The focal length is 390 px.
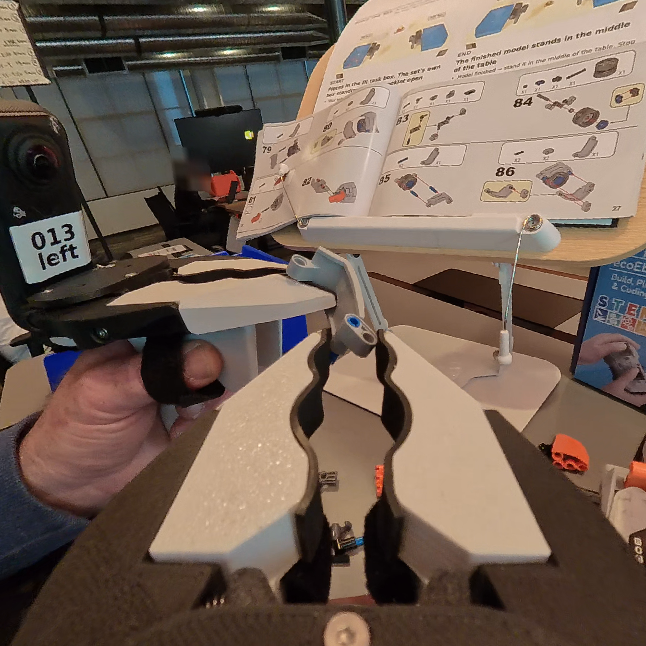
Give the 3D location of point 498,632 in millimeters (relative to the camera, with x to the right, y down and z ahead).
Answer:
(23, 40, 44)

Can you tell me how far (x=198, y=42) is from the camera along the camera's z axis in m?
5.644

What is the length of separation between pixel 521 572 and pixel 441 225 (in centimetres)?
25.7

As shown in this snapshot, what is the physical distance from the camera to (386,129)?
35.5 centimetres

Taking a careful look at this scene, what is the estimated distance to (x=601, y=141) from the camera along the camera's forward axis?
253 millimetres

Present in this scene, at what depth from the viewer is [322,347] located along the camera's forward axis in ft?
0.398

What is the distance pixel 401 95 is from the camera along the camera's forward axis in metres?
0.368

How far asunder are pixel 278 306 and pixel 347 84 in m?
0.332

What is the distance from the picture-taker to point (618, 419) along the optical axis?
1.005 ft

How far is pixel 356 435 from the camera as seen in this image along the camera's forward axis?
1.153ft

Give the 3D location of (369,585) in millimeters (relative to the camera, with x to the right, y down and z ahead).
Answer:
(29, 164, 219)

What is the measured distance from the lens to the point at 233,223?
4753mm

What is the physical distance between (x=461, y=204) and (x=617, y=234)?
100 mm

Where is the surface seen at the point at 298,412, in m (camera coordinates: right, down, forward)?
(-0.005, 0.023, 0.093)

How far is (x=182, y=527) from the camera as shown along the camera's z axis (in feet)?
0.212
